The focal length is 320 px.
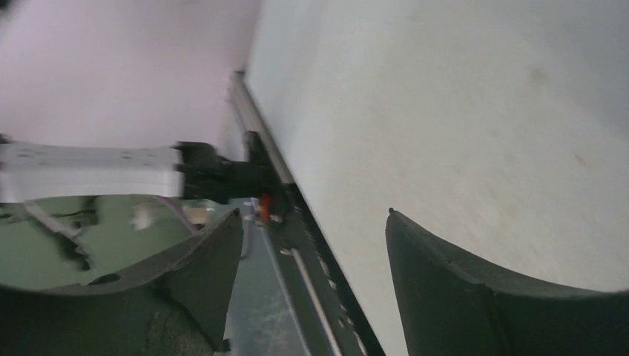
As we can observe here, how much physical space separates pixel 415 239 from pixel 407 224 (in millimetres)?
15

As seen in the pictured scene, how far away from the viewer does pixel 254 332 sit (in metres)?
0.64

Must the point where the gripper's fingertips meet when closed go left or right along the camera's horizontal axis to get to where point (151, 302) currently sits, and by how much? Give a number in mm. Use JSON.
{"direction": "left", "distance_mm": 33}

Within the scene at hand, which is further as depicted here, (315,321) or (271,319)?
(271,319)

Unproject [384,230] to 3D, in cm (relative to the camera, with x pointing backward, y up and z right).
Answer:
(-31.5, -5.1, 6.6)

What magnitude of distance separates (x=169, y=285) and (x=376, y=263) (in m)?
0.28

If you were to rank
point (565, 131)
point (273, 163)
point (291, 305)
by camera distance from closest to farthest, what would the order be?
point (565, 131)
point (291, 305)
point (273, 163)

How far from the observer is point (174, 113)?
74.9 cm

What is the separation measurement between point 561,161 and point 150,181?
0.44 metres

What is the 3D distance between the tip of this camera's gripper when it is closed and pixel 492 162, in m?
0.14

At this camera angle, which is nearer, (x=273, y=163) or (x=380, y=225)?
(x=380, y=225)

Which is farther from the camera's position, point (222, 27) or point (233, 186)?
point (222, 27)

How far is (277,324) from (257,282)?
0.10 meters

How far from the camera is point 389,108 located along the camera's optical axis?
0.31 metres

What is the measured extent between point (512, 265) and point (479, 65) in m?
0.14

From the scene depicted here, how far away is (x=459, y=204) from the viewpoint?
0.799 ft

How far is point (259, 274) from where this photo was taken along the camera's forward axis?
1.983 ft

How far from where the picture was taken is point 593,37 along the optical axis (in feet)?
0.56

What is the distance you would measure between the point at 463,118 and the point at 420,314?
0.18 metres

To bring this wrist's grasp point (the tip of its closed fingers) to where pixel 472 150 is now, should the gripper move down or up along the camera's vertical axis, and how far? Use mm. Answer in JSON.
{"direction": "up", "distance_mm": 37}

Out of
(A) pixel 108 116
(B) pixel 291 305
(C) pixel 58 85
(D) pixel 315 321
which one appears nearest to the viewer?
(D) pixel 315 321

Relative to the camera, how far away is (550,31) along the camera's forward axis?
0.19m

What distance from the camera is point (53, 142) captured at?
0.68 m

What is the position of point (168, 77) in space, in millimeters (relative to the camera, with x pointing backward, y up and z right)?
(-688, 218, -321)

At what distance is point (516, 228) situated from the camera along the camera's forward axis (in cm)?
20.7

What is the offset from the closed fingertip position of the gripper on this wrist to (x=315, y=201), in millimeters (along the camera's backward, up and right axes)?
(-278, -14, -1)

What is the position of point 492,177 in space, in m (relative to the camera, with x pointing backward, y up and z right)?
(-0.221, 0.000, 0.122)
